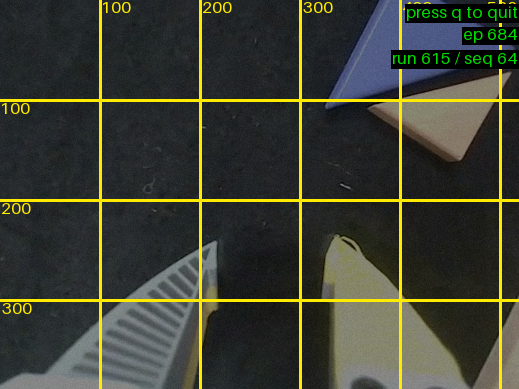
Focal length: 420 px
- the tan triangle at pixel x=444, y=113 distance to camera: 141 mm
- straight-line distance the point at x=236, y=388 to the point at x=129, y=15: 128 mm
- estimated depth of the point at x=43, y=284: 134 mm
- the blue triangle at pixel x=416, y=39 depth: 139 mm
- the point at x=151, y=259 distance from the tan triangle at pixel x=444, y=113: 108 mm
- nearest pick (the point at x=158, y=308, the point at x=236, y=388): the point at x=158, y=308
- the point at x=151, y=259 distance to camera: 138 mm
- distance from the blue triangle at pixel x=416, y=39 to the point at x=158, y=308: 115 mm
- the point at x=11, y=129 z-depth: 131 mm
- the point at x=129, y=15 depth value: 133 mm
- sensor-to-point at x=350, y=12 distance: 142 mm
